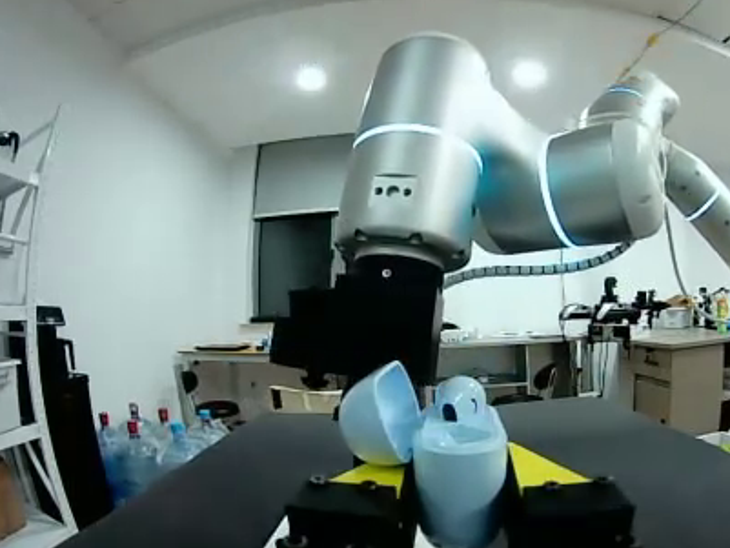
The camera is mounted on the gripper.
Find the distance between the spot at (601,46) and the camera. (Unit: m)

Maybe 1.65 meters.

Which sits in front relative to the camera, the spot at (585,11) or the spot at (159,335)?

The spot at (585,11) is nearer.

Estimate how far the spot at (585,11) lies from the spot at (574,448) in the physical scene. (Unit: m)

It's about 2.08 meters.

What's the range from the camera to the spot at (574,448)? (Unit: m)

Approximately 0.39 meters.

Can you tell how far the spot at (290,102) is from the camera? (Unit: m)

I'd estimate 2.63 meters.

